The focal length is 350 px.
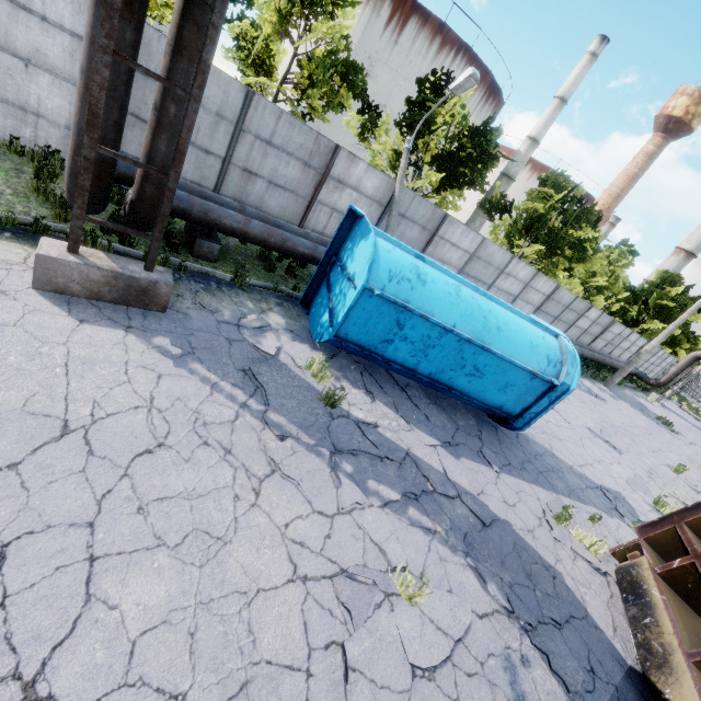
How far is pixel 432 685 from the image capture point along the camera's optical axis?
3588mm

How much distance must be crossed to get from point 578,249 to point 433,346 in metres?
19.7

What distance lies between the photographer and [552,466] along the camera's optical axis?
9273mm

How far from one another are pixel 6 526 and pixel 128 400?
173 cm

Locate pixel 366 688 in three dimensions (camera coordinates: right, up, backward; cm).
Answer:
(15, -310, -321)

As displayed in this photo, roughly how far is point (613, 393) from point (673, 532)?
67.2 feet

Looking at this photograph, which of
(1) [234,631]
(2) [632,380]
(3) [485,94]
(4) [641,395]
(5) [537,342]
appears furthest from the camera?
(3) [485,94]

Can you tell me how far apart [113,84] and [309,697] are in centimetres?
724

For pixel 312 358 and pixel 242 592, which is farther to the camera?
pixel 312 358

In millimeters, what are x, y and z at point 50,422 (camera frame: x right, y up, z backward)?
(-3205, -768, -3750)

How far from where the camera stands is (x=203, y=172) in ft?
32.6

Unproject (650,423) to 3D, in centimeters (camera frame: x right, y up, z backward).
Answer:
(1808, -440, -2116)

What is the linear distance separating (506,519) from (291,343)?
17.6 ft

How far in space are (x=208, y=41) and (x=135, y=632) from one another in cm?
631

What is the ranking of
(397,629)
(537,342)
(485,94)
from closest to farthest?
(397,629) → (537,342) → (485,94)

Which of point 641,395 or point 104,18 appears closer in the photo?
point 104,18

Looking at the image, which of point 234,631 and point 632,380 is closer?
point 234,631

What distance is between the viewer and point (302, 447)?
17.1ft

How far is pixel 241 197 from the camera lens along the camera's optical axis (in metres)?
10.8

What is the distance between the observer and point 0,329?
170 inches

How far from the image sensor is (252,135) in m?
9.80

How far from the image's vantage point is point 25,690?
232cm

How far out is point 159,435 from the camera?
4.27 metres
